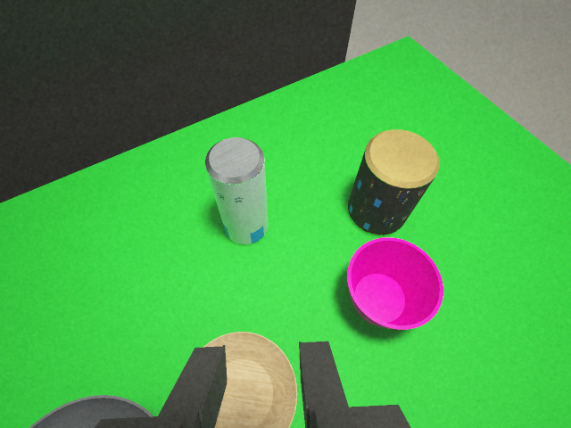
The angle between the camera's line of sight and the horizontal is 60°.
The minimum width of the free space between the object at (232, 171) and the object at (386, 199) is 10.1 cm.
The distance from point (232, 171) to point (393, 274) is 21.1 cm.
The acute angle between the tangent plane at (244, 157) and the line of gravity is 90°.
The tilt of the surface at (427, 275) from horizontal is 77°.
